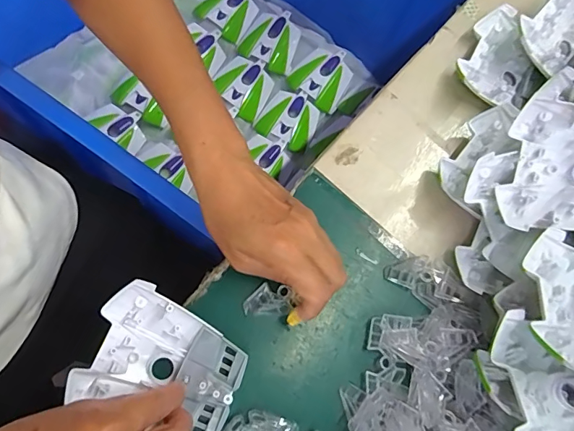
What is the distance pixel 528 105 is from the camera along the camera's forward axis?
0.340 meters

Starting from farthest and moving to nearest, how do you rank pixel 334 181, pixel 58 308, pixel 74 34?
pixel 74 34 > pixel 58 308 > pixel 334 181

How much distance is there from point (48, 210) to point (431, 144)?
366 mm

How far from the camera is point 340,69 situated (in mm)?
757

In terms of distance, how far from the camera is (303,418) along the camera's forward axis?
0.329 metres

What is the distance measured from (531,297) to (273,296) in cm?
19.7

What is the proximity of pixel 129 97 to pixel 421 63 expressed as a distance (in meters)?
0.450

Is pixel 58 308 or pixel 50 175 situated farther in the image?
pixel 58 308

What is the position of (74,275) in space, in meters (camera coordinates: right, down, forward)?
(-0.278, 0.079, 0.565)

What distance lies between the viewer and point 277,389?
13.15 inches

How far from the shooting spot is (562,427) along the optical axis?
290mm

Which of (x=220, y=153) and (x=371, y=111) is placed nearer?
(x=220, y=153)

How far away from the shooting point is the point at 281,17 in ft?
2.434

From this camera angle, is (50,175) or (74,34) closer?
(50,175)

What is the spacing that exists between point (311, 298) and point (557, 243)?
182 millimetres

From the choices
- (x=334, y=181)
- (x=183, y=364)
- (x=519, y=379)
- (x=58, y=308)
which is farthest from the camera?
(x=58, y=308)

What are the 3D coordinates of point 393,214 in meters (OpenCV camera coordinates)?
(0.093, -0.001, 0.386)

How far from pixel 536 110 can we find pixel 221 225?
0.254 m

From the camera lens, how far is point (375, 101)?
1.357 feet

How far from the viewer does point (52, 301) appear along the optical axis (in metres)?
0.547

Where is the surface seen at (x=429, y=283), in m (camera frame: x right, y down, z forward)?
(0.119, 0.057, 0.368)

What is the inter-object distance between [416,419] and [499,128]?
260 mm

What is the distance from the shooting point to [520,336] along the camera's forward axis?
0.307 m
